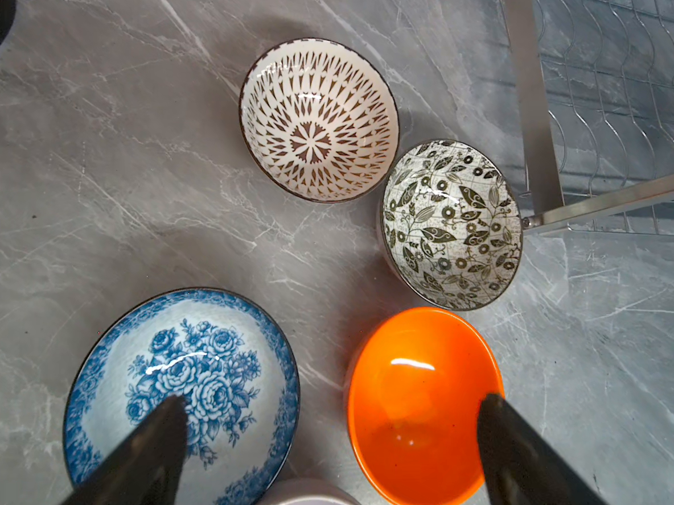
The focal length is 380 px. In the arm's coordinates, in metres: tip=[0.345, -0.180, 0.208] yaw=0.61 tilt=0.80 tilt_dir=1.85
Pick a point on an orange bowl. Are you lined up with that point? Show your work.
Orange bowl: at (424, 370)
Where the gripper would land if it went straight down: (254, 353)
Offset right in the picture ≈ 0.123 m
Offset up in the picture ≈ -0.014 m
Picture right, in the arm's axes = (cos(yaw), sin(yaw)) = (cos(0.61), sin(0.61)) = (0.820, 0.573)
Picture up, in the arm's axes = (-sin(yaw), cos(yaw)) = (-0.573, 0.820)
Move = offset right × picture right + offset up × picture up = 0.123 × (0.820, 0.573) + (-0.014) × (-0.573, 0.820) = (0.109, 0.059) m
New position = tip + move = (0.345, -0.180) + (0.109, 0.059) = (0.454, -0.121) m
Length of the move = √(0.109² + 0.059²) = 0.124 m
Lined up (within 0.02 m)? 0.124 ≥ 0.02, so no
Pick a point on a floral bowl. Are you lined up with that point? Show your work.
Floral bowl: at (197, 344)
Where the gripper would land if it went straight down: (254, 353)
Offset right in the picture ≈ -0.036 m
Offset up in the picture ≈ 0.006 m
Picture right, in the arm's axes = (cos(yaw), sin(yaw)) = (cos(0.61), sin(0.61)) = (0.820, 0.573)
Picture up, in the arm's axes = (-sin(yaw), cos(yaw)) = (-0.573, 0.820)
Move = offset right × picture right + offset up × picture up = -0.036 × (0.820, 0.573) + 0.006 × (-0.573, 0.820) = (-0.033, -0.016) m
New position = tip + move = (0.345, -0.180) + (-0.033, -0.016) = (0.312, -0.196) m
Length of the move = √((-0.033)² + (-0.016)²) = 0.037 m
Lined up (within 0.02 m)? 0.037 ≥ 0.02, so no
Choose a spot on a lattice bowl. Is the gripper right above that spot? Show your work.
Lattice bowl: at (319, 107)
Where the gripper would land if it went straight down: (254, 353)
Offset right in the picture ≈ 0.041 m
Offset up in the picture ≈ 0.172 m
Picture right, in the arm's axes = (cos(yaw), sin(yaw)) = (cos(0.61), sin(0.61)) = (0.820, 0.573)
Picture up, in the arm's axes = (-sin(yaw), cos(yaw)) = (-0.573, 0.820)
Move = offset right × picture right + offset up × picture up = 0.041 × (0.820, 0.573) + 0.172 × (-0.573, 0.820) = (-0.065, 0.165) m
New position = tip + move = (0.345, -0.180) + (-0.065, 0.165) = (0.280, -0.015) m
Length of the move = √((-0.065)² + 0.165²) = 0.177 m
Lined up (within 0.02 m)? 0.177 ≥ 0.02, so no
